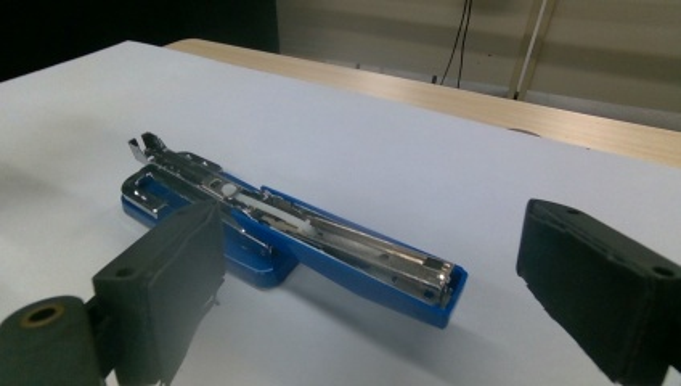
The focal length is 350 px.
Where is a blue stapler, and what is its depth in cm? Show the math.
Position in the image: (281, 234)
Opposite edges: (265, 286), (301, 202)
Span in pixels = √((301 - 265)² + (286 - 202)²) = 91 px
Actual span ≈ 4.6 cm
Depth = focal length · actual span / span in pixels = 350 · 4.6 / 91 = 17.7 cm
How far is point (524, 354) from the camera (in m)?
0.146
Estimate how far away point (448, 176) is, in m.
0.239
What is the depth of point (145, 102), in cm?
35.2
